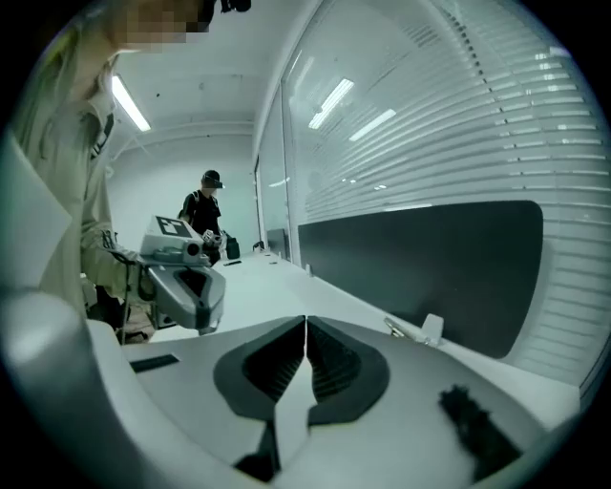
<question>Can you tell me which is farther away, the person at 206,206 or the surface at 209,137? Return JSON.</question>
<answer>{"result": "surface at 209,137"}</answer>
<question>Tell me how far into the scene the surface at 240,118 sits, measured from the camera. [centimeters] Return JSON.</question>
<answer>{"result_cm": 222.2}</answer>
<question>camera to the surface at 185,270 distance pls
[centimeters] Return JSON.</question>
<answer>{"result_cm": 14.7}</answer>
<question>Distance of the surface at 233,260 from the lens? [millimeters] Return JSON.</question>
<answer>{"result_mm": 1211}</answer>
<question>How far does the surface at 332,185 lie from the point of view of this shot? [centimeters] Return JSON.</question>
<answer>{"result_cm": 51.7}</answer>
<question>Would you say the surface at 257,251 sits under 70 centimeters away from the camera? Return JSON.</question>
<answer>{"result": false}</answer>
